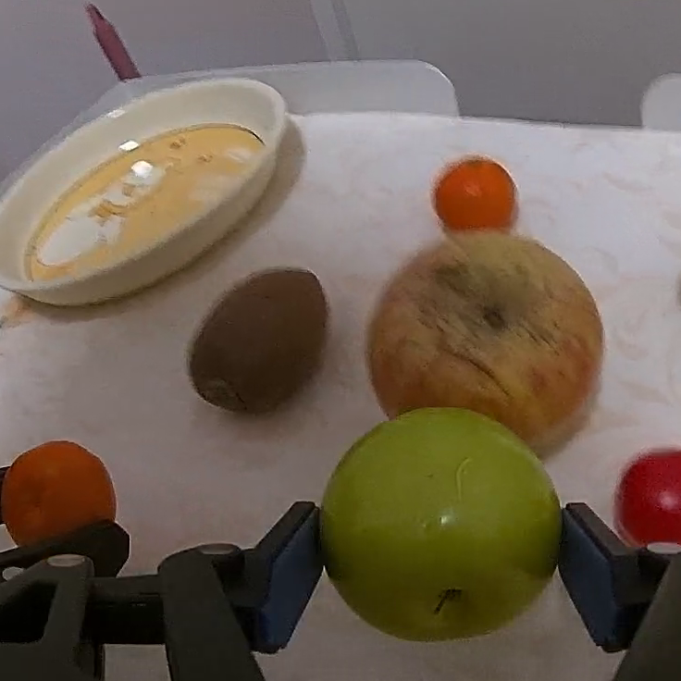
If the camera faces along -z, as in OpenGL, which would have the smaller z coordinate, the kiwi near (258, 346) or the green apple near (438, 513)?
[1] the green apple
[2] the kiwi
Answer: [2]
A list sorted from nearest to farthest from the camera puts the green apple before the kiwi. Is that order wrong or correct?
[1] correct
[2] wrong
Answer: [1]
A person faces the camera. To push the little red fruit near (674, 496) toward the green apple, which way should they slide it, their left or right?
[1] right
[2] left
Answer: [1]
Spin the picture a full turn in its own plane. Which side of the little red fruit near (674, 496) is the kiwi on then, left or right?
[1] right
[2] left
Answer: [2]
Moving your eyes upward from the bottom of the picture, which do you hit first: the kiwi or the green apple?
[1] the kiwi
[2] the green apple
Answer: [2]
In a left-right mirrored copy of the photo, which side of the green apple is the kiwi on, right or left?
[1] right
[2] left
Answer: [1]
